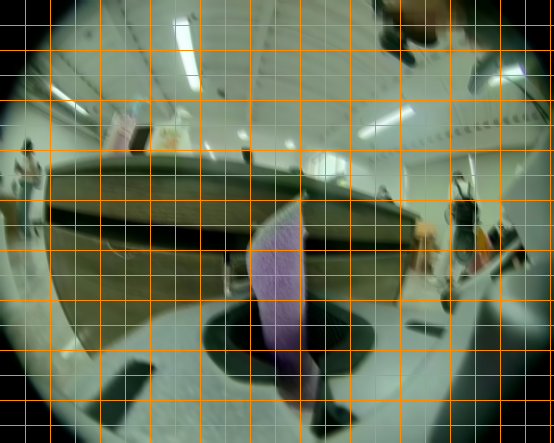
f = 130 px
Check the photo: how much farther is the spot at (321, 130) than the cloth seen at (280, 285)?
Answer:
about 2.732m
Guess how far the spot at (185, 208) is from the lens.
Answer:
about 0.109m
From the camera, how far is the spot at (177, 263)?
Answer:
about 0.112m
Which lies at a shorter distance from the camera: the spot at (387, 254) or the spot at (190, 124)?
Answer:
the spot at (387, 254)
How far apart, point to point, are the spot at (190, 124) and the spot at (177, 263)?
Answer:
about 3.782m
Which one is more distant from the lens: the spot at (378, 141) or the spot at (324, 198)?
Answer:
the spot at (378, 141)
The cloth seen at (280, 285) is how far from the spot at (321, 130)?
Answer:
about 3.688m
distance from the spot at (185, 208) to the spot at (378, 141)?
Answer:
about 4.164m
